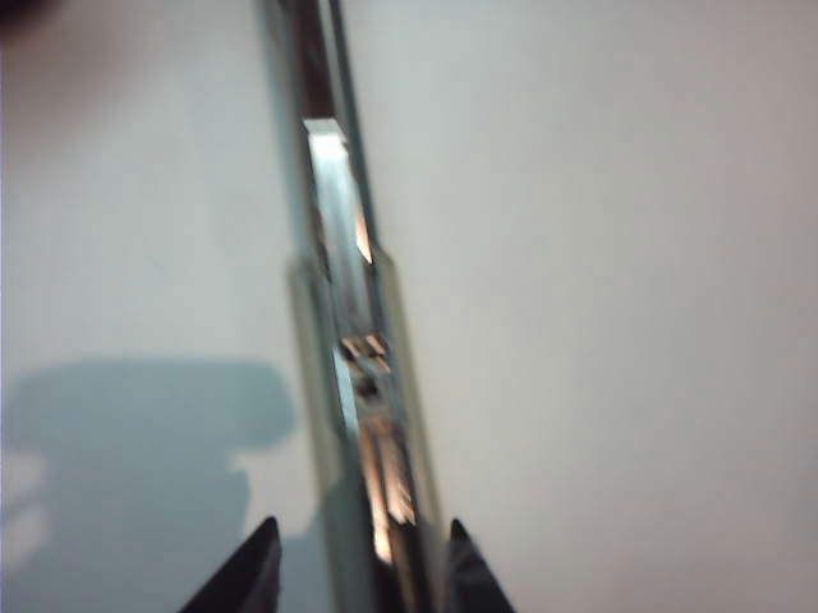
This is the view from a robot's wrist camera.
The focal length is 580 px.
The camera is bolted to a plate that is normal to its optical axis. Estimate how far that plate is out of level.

16 degrees

